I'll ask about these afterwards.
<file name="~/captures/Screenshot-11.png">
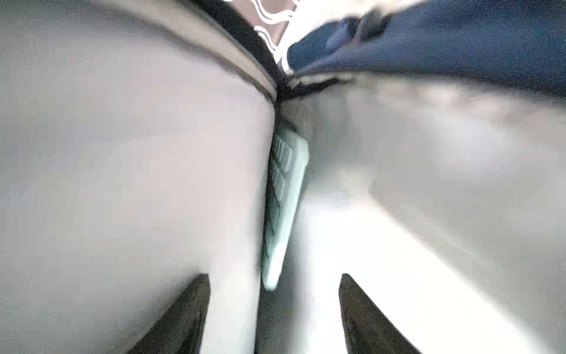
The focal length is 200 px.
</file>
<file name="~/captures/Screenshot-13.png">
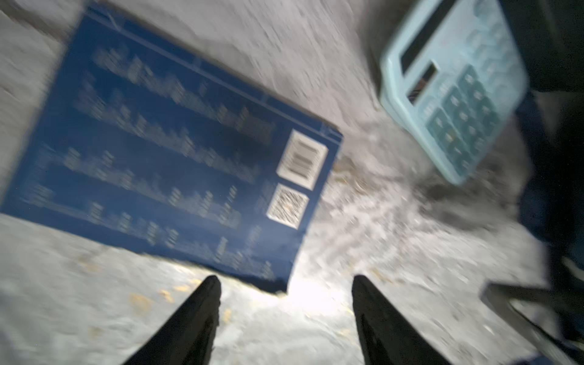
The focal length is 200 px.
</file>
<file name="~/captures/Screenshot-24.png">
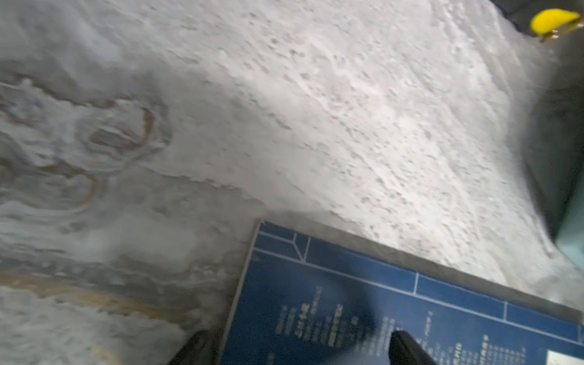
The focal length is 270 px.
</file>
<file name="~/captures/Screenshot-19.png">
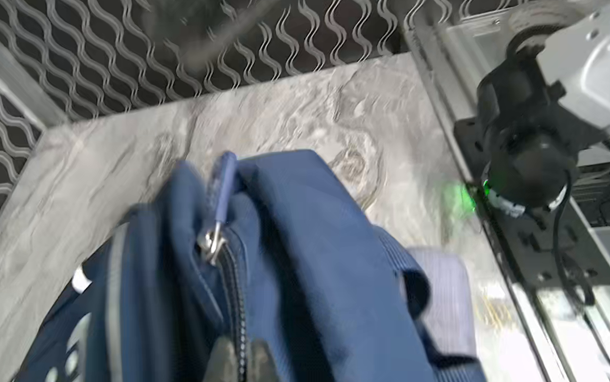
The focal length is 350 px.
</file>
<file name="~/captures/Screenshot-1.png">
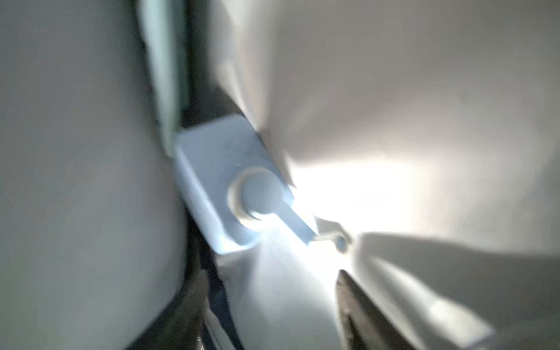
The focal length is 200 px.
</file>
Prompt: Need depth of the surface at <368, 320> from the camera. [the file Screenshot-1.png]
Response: 65 millimetres.

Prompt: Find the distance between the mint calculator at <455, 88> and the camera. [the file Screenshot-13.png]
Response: 159 millimetres.

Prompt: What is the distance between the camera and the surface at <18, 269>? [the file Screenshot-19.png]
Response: 476 millimetres.

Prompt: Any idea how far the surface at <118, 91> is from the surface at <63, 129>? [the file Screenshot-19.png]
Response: 132 millimetres.

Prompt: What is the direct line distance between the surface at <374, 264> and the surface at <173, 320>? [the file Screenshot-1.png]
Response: 83 millimetres.

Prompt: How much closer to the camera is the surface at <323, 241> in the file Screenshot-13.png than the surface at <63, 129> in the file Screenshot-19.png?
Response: 464 millimetres.

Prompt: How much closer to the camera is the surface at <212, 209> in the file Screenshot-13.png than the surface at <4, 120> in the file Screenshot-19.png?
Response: 420 millimetres.

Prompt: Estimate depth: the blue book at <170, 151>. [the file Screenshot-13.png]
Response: 143 millimetres.

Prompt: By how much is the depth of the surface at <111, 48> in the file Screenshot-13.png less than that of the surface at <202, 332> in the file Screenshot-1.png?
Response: 51 millimetres.

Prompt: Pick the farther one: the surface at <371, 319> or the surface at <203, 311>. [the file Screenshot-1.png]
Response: The surface at <203, 311>.

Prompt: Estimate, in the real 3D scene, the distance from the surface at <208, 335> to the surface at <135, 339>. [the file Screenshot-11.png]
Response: 41 millimetres.

